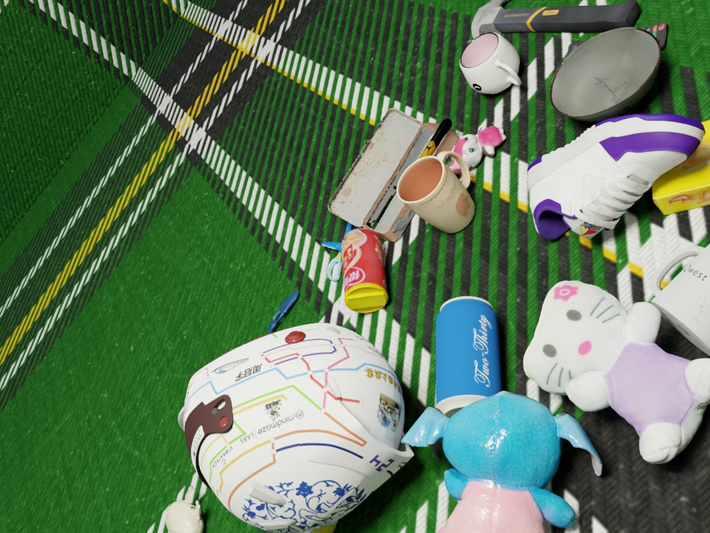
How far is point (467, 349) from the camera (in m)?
0.800
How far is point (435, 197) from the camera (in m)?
0.962
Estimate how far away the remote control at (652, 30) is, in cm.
97.9
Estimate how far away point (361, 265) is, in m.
1.030
